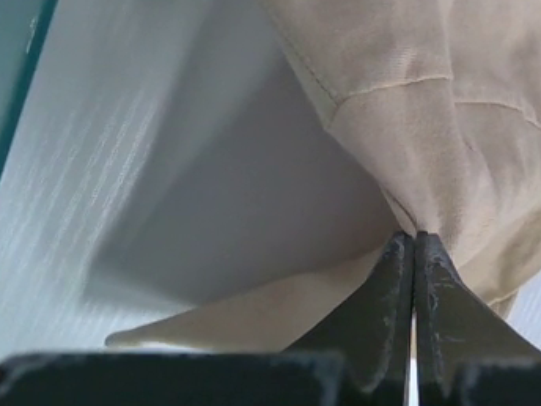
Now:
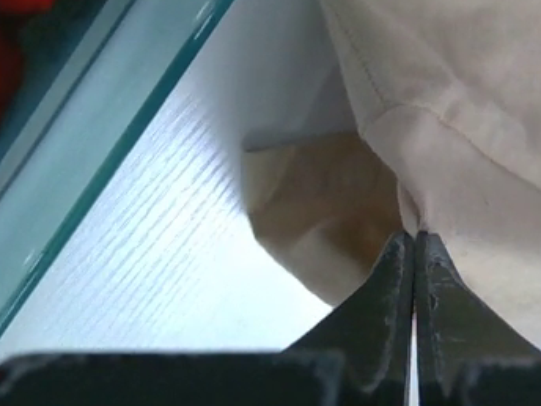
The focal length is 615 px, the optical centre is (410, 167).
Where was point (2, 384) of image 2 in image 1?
on the gripper
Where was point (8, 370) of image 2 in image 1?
on the gripper
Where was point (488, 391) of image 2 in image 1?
on the gripper
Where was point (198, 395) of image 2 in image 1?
on the gripper
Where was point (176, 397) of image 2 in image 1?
on the gripper
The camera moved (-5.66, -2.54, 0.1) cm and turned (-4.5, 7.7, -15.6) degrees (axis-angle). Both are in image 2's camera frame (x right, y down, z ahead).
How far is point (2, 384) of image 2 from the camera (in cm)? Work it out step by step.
Same point in image 1: it moves with the camera, so can't triangulate
Estimated depth ~ 3.4 cm
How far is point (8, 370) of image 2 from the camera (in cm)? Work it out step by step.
Same point in image 1: it moves with the camera, so can't triangulate
Estimated depth ~ 3.5 cm
